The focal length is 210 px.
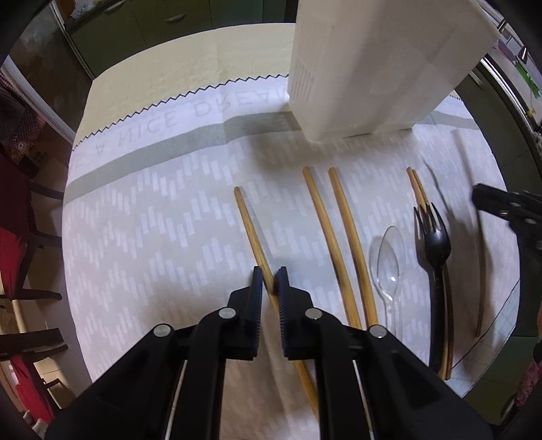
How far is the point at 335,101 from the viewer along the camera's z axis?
10.2 cm

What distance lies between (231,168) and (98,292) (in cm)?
14.7

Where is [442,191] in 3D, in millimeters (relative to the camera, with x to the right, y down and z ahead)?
(171, -31, 151)

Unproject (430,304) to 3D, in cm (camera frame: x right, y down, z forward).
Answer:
(13.7, 6.9, 12.7)

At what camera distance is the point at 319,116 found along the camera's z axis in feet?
0.396

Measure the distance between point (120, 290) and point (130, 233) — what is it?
0.044 metres

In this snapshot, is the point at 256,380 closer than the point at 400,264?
Yes

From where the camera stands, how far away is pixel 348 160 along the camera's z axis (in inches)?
5.88

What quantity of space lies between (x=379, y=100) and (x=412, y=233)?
0.345 ft

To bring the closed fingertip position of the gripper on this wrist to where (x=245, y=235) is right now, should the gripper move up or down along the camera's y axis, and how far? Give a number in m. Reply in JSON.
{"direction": "up", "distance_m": 0.027}

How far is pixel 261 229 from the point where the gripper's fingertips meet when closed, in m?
0.031

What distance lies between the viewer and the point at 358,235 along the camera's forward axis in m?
0.137

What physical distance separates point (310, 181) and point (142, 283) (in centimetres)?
13.9

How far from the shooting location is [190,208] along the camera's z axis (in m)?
0.136

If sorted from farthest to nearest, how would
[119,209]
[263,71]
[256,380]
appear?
[263,71] > [119,209] > [256,380]

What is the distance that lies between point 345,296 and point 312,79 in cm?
14.0

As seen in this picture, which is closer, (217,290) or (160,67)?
(217,290)

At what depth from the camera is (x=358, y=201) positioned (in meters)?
0.142

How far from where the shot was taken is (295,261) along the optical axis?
13.1cm

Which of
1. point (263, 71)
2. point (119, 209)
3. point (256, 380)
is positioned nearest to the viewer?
point (256, 380)

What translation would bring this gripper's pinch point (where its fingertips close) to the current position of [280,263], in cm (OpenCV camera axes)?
(0.8, -0.9, 0.0)

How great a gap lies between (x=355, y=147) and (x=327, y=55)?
0.090 meters

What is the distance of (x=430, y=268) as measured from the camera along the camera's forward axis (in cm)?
13.4

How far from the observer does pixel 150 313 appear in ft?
0.388

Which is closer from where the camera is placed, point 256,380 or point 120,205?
point 256,380

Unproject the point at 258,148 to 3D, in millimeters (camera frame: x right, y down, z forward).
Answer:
(-8, -55, 147)

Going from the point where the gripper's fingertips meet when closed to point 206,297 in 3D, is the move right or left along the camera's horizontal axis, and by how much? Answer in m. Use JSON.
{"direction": "left", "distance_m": 0.040}
